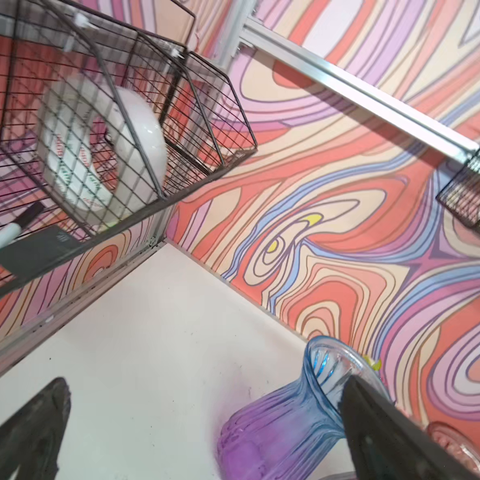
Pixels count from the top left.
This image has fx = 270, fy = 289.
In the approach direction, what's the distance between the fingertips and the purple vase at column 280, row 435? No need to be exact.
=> about 5 inches
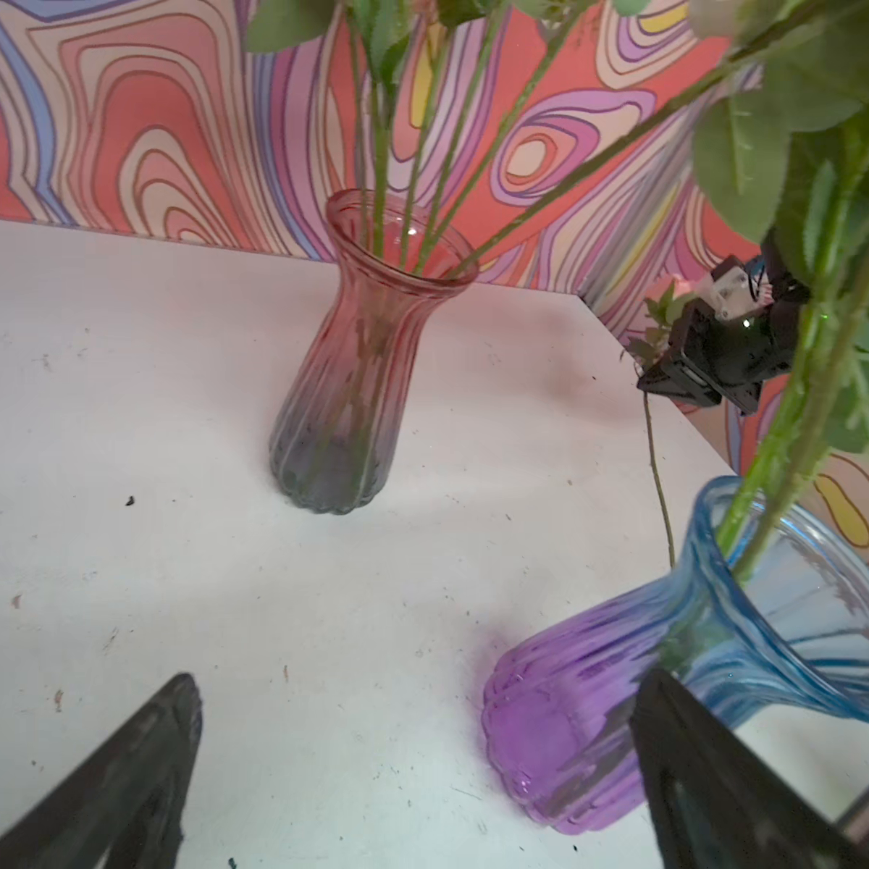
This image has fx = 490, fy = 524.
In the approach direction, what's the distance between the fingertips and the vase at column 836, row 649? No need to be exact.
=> about 3 inches
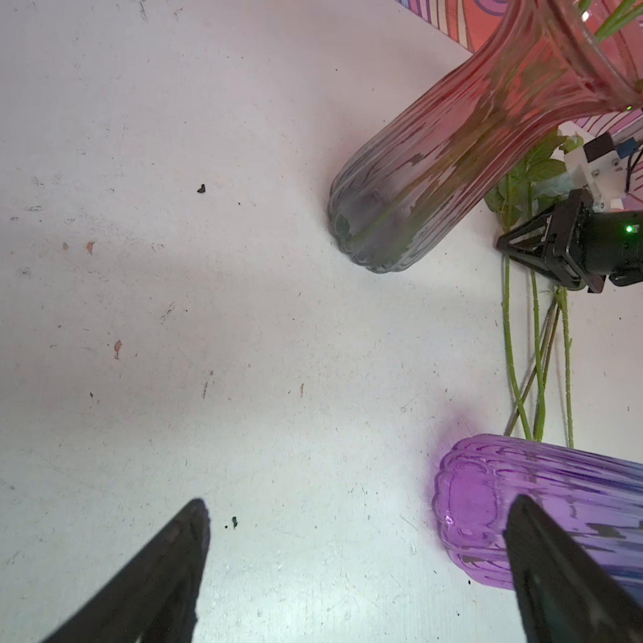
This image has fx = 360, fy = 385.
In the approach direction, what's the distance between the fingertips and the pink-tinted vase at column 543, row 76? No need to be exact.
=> about 6 inches
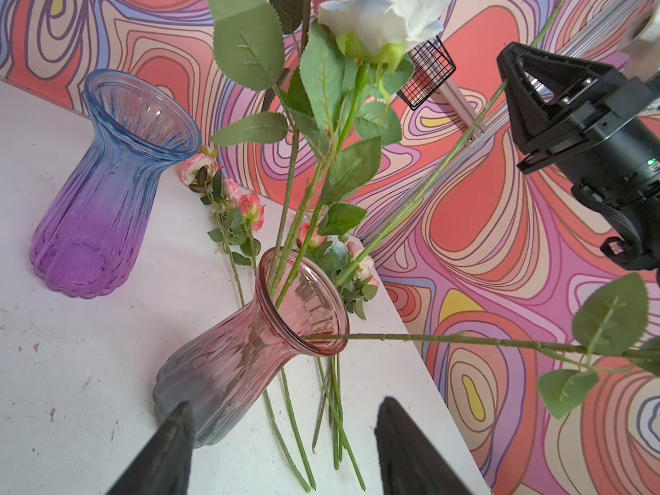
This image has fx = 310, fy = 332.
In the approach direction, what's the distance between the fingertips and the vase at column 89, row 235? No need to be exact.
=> about 9 inches
